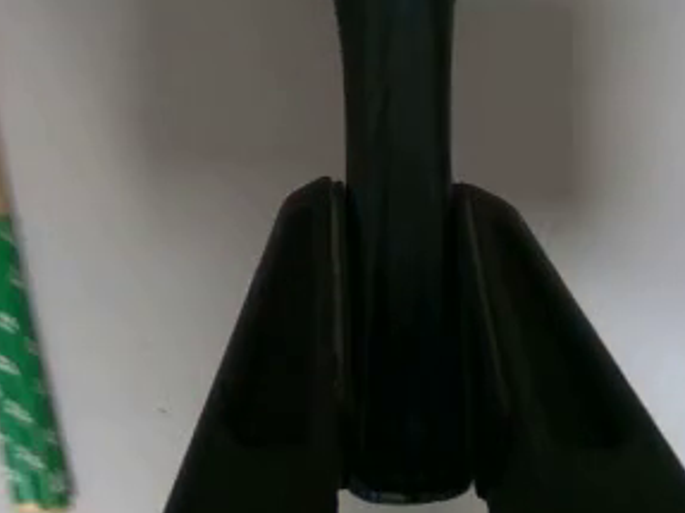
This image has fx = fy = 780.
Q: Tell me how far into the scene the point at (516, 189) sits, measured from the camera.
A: 17.0 centimeters
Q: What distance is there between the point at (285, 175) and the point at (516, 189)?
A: 5.1 centimeters
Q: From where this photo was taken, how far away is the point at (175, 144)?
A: 17.7 centimeters
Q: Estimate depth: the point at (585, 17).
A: 16.1 centimeters
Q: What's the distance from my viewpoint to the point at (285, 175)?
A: 17.5 centimeters
